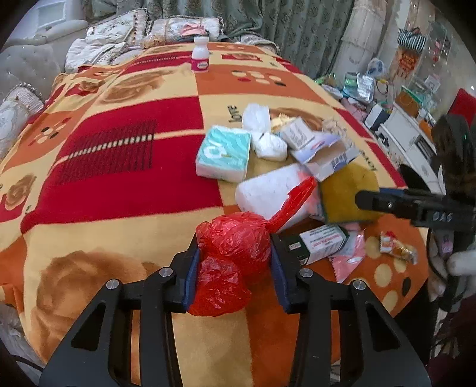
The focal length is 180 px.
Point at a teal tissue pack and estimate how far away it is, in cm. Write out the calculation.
Location: (223, 152)
Opposite edges: (198, 149), (248, 157)
Span in pixels = √((248 − 198)² + (157 − 149)²) = 51 px
Actual span ≈ 6.0 cm
Distance = focal length × actual span / span in pixels = 180 × 6.0 / 51 = 21.2 cm
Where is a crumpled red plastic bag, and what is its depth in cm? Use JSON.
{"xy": [235, 247], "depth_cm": 10.3}
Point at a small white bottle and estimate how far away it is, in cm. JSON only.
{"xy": [200, 58], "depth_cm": 41.7}
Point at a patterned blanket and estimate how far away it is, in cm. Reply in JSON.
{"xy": [119, 149], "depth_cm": 23.6}
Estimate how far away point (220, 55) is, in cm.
61.2
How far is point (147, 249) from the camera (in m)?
0.163
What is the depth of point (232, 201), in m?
0.211
